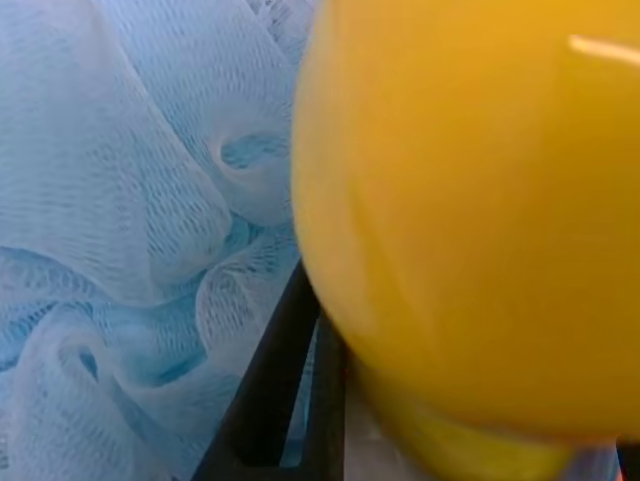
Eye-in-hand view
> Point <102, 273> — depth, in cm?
Close to 12.4 cm.
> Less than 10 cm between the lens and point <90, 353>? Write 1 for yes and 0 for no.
0
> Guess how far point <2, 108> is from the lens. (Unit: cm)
About 12.1 cm.
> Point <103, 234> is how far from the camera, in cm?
It's 12.3 cm away.
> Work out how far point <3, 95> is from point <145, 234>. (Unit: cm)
Roughly 3.1 cm in a straight line.
